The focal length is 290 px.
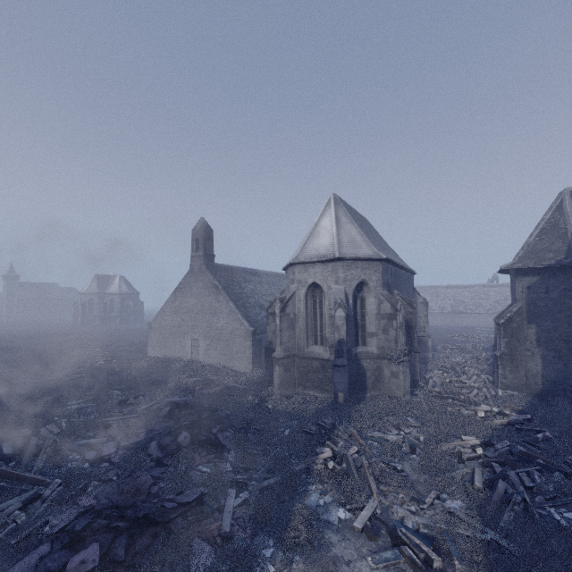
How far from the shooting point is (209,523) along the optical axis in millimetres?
6605

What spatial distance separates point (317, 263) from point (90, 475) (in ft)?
40.9

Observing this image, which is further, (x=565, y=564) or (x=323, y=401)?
(x=323, y=401)

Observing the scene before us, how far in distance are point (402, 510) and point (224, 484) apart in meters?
4.72

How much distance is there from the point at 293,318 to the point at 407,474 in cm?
899

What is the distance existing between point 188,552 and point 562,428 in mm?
14150

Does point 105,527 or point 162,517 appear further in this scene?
point 162,517

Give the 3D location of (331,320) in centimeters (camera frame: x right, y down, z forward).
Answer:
(241, 184, 1526)

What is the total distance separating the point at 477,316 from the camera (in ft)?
192

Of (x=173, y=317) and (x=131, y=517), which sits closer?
(x=131, y=517)

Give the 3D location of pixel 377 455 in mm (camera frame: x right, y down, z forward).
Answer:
(3050, 5640, 9523)

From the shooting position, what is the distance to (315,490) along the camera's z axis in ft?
25.9

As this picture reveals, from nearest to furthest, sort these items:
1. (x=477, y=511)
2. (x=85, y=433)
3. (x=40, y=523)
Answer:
(x=40, y=523)
(x=477, y=511)
(x=85, y=433)

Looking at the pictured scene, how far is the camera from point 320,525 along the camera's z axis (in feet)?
21.7

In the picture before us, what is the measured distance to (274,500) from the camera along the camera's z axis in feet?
24.3

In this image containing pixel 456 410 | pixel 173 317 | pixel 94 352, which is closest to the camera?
pixel 456 410

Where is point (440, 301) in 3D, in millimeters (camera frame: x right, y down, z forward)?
(34702, 3521, 64375)

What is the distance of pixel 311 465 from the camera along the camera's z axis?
8602 millimetres

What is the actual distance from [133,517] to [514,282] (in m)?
20.9

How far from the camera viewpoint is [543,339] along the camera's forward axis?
50.2ft

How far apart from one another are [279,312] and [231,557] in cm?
1086

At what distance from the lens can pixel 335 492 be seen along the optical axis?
764 cm

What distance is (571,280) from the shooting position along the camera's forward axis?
14.2 m
